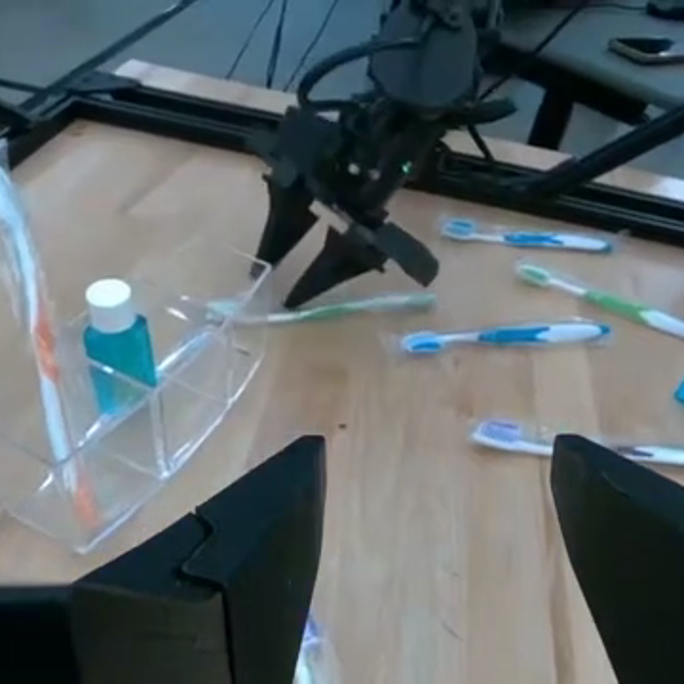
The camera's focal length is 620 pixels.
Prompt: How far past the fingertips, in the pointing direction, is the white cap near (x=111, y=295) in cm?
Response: Approximately 21.0 centimetres.

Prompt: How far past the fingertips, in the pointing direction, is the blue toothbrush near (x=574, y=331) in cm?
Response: Approximately 38.7 centimetres.

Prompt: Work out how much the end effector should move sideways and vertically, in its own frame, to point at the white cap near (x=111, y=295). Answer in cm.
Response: Left: 14.9 centimetres, then down: 2.7 centimetres.

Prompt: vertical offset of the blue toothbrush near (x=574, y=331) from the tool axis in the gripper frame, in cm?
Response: Down: 10.5 centimetres.

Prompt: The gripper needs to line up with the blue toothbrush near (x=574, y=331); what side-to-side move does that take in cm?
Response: Right: 15.0 centimetres.

